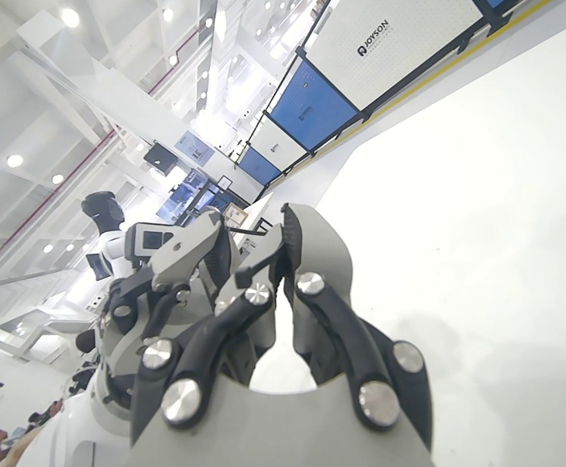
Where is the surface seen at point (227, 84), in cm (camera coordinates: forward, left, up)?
(687.1, 146.6, 409.4)

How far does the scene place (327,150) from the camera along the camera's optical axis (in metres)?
3.460

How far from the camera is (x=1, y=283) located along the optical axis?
6218 millimetres

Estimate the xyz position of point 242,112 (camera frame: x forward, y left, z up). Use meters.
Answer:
(6.840, 1.016, 3.307)

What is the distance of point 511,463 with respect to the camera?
0.430 ft

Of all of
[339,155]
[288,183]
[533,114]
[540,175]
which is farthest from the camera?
[288,183]

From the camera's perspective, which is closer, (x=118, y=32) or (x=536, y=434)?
(x=536, y=434)

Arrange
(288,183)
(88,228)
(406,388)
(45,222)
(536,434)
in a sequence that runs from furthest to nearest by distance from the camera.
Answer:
(88,228) > (45,222) > (288,183) > (536,434) > (406,388)

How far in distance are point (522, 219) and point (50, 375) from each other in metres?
8.969

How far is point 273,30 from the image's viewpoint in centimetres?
651.9

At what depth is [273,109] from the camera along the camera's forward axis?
354.5 centimetres

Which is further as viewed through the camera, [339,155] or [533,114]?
[339,155]

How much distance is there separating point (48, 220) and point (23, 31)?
155.50 inches

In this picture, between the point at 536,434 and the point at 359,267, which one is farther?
the point at 359,267

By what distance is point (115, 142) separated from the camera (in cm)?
631.3

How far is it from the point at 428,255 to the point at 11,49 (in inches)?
264.03

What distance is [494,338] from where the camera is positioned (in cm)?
17.0

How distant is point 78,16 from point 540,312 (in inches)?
278.26

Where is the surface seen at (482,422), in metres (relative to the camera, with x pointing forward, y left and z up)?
(0.151, -0.119, -0.112)

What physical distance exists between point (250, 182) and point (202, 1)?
4894 millimetres

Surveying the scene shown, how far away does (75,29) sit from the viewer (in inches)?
182.54

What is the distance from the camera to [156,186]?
6616mm

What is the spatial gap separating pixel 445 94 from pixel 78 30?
6383 mm
